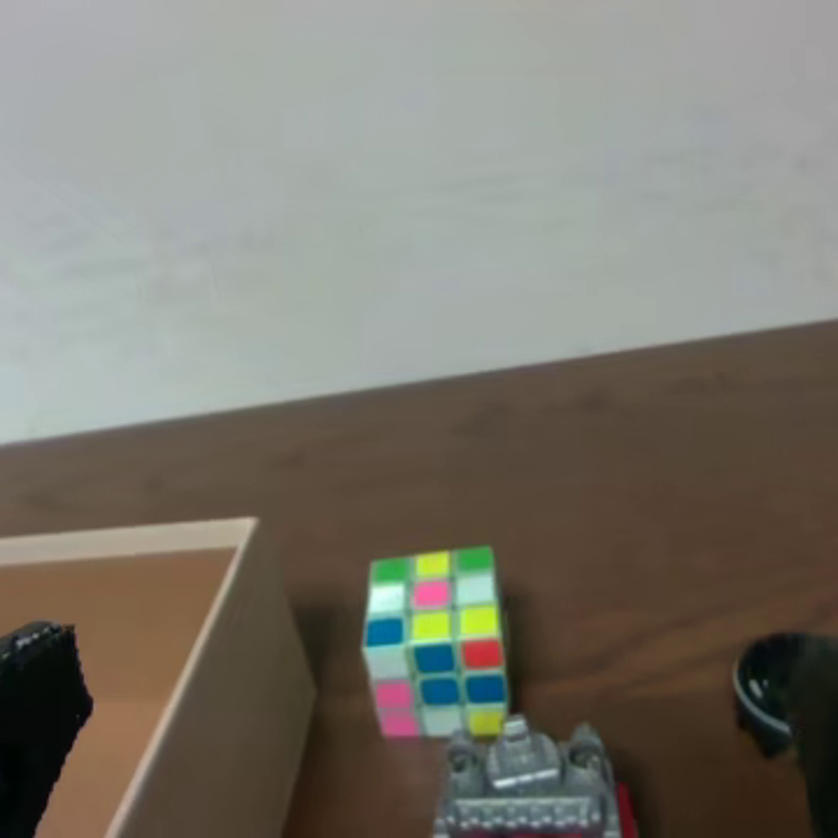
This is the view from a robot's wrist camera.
Query: How far laterally do the gripper fingers have to travel to be aligned with the multicoloured cube near (436,620)? I need it in metres. Format: JSON Count right as positive.
Result: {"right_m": 0.003}
Query: how far forward must the claw go to be level with the multicoloured cube near (436,620)
I need it in metres. Format: JSON
Result: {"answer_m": 0.166}
